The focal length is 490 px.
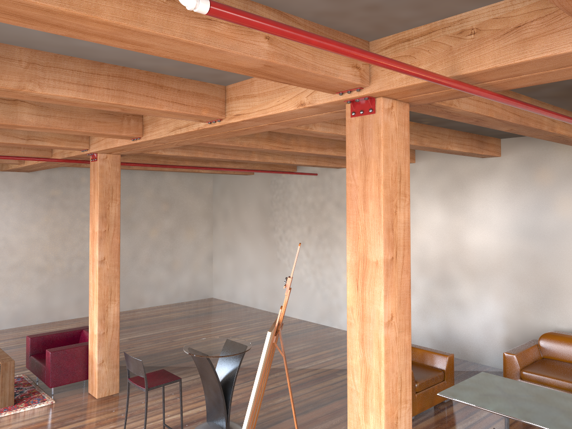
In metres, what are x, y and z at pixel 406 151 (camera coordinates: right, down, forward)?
(0.77, -0.25, 3.15)

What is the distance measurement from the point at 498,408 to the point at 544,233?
3.17 metres

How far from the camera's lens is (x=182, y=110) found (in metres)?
3.74

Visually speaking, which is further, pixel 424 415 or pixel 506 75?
pixel 424 415

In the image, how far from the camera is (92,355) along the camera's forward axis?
20.7 ft

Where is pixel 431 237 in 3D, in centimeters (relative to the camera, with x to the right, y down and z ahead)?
(240, 76, 816)

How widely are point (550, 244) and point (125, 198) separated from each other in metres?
8.64

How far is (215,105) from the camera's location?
3.94 meters

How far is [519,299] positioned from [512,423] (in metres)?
2.09

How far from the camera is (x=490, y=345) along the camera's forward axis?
7399mm

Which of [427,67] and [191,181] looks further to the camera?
[191,181]

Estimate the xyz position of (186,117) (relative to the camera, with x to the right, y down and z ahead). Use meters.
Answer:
(-0.79, -0.59, 3.92)

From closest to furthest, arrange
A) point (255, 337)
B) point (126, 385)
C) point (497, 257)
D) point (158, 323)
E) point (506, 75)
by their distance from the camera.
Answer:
point (506, 75)
point (126, 385)
point (497, 257)
point (255, 337)
point (158, 323)

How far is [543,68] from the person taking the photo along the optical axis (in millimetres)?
2389

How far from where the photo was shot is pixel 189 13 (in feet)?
6.89

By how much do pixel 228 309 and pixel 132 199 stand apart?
3373mm

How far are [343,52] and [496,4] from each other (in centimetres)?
97

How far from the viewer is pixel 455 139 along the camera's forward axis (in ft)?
21.1

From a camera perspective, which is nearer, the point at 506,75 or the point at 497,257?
the point at 506,75

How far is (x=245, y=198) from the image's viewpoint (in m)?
11.9

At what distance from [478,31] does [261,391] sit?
2.86 m

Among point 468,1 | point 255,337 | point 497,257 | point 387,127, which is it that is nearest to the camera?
point 468,1

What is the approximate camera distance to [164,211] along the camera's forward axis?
1201 cm
